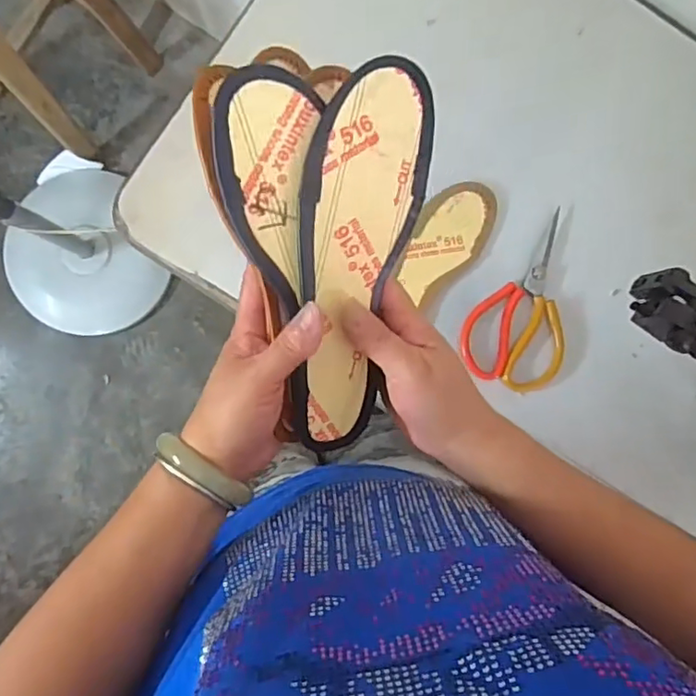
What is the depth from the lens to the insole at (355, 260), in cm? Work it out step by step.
Edge pixels: (383, 55), (323, 451)
Real span parallel to the image plane ≈ 23.9 cm
Span in pixels = √((383 − 323)² + (451 − 55)²) = 401 px
Focal length ≈ 590 px
Depth = focal length × real span ÷ span in pixels = 590 × 23.9 ÷ 401 = 35.2 cm
